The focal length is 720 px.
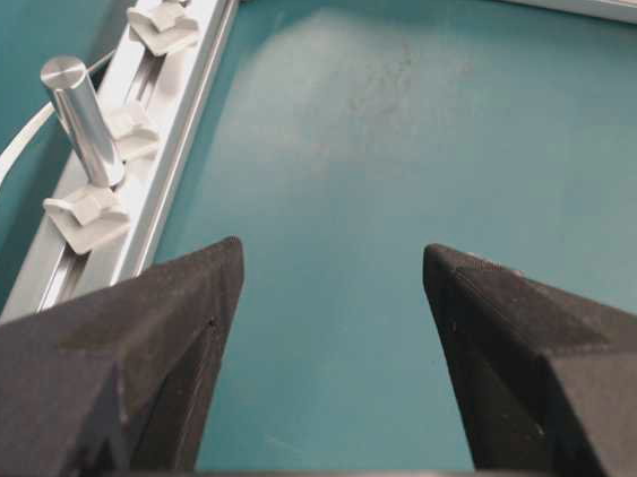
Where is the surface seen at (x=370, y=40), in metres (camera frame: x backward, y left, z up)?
(-0.301, -0.022, 0.083)

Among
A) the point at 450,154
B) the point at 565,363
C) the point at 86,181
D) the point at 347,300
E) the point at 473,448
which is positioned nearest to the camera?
the point at 565,363

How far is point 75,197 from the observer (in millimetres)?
223

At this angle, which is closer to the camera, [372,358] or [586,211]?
[372,358]

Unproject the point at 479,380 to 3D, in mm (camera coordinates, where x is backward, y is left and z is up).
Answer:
(-131, -29, -26)

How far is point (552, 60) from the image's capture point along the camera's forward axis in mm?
300

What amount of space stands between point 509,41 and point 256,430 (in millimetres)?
192

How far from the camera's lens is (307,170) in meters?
0.271

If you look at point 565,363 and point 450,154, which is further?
point 450,154

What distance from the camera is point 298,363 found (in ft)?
0.780

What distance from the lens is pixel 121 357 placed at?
0.300 feet

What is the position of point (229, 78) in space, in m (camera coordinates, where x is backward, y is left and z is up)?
(-0.288, 0.036, 0.064)

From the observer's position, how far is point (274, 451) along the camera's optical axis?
225mm

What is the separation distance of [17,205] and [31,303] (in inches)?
2.47

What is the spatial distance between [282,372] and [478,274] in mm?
117

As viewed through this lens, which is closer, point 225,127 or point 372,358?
point 372,358

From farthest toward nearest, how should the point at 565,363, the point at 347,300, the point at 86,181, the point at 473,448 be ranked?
the point at 347,300
the point at 86,181
the point at 473,448
the point at 565,363

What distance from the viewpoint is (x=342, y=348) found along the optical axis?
0.790ft

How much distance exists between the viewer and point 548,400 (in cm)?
9.2

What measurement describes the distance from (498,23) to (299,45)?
0.285ft

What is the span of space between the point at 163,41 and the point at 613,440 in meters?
0.218

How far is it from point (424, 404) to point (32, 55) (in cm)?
20.5

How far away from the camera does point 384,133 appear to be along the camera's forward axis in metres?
0.280
